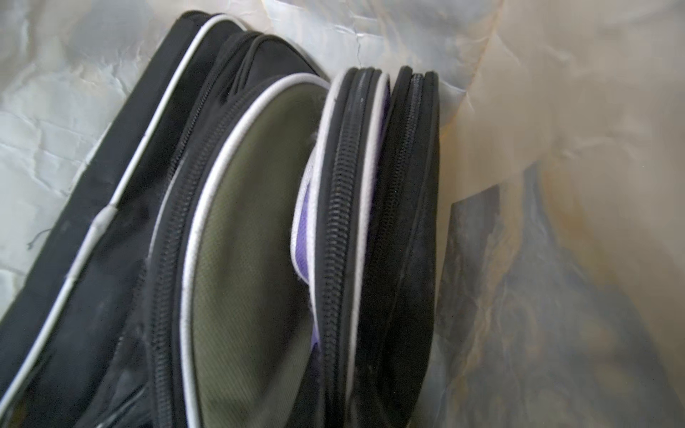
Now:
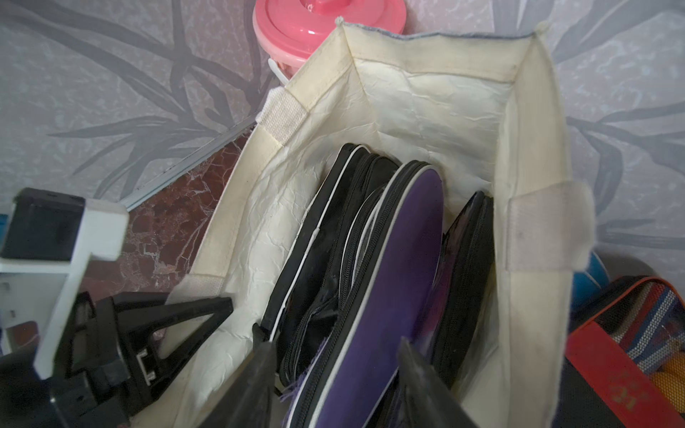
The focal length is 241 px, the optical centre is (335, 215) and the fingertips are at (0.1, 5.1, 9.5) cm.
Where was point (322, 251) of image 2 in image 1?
[135, 257]
